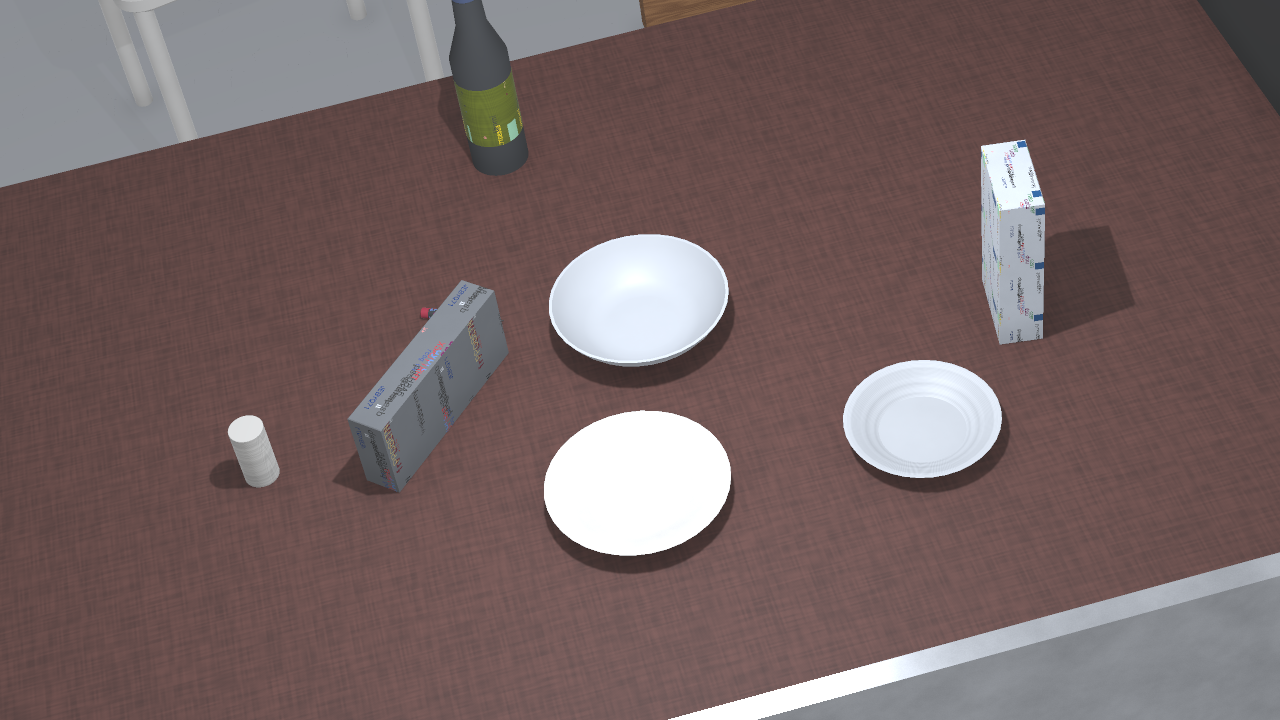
<question>depth of the cylinder near (253,451)
Tell me briefly.</question>
<answer>About 2.02 m.</answer>
<question>From the plate near (922,418), how far is the spot at pixel (702,313)? Answer in a sentence.</question>
<answer>The distance is about 0.25 m.</answer>
<question>From this vantage point, how far off is the spot at pixel (1042,315)? Answer in a sentence.</question>
<answer>That's 2.04 m.</answer>
<question>Camera-to-spot at pixel (985,147) range? Answer in a sentence.</question>
<answer>I'd say 2.00 m.</answer>
<question>distance from camera to the bowl near (638,299)? Answer in a sentence.</question>
<answer>It's 2.16 m away.</answer>
